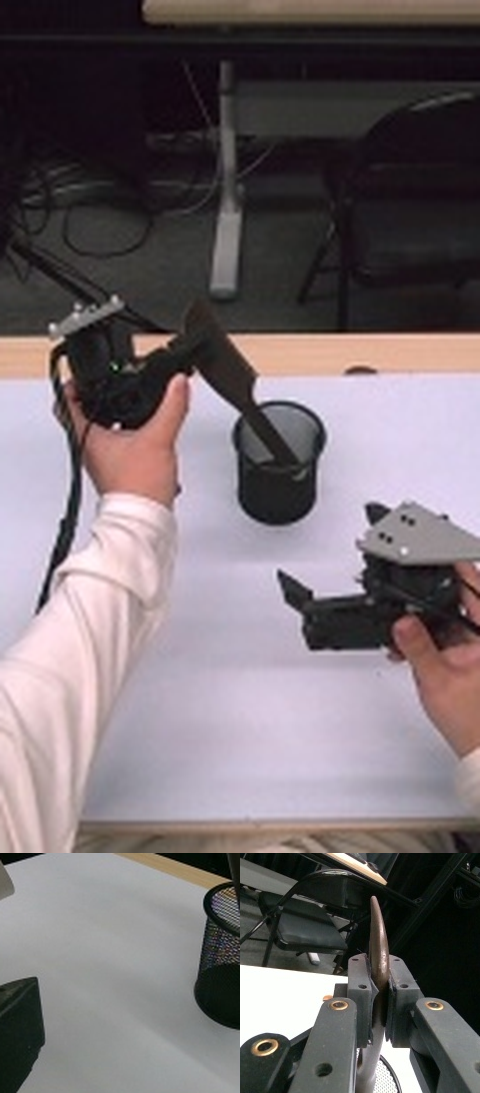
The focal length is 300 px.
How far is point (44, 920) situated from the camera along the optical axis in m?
0.385

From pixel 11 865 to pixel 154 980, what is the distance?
0.354 metres

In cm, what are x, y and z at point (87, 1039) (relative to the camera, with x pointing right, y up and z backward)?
(-2.5, -5.4, -24.7)

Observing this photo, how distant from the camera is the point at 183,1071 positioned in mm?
219

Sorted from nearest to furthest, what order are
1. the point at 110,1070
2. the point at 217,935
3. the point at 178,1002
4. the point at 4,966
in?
the point at 217,935, the point at 110,1070, the point at 178,1002, the point at 4,966

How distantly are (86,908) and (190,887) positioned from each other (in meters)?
0.161

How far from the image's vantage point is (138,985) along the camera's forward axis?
11.42 inches

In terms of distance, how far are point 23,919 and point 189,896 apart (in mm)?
226

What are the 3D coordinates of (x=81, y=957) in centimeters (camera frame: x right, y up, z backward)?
(-4.0, 1.7, -32.7)

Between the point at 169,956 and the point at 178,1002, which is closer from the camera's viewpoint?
the point at 178,1002

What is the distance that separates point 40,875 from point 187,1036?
0.361 meters

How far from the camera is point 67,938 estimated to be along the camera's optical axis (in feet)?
1.165

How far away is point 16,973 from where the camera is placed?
0.312m

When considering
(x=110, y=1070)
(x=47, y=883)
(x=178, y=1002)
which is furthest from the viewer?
(x=47, y=883)

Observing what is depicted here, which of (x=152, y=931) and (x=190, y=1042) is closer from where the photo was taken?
(x=190, y=1042)

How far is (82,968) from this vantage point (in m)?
0.314

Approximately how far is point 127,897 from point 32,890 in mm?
138

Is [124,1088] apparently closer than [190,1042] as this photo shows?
Yes

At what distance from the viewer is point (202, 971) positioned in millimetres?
245

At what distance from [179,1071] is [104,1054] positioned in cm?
6.0

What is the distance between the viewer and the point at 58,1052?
9.44 inches

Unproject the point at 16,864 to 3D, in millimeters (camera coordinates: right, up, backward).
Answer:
(-168, 180, -513)

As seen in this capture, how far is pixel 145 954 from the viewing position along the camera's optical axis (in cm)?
32.6
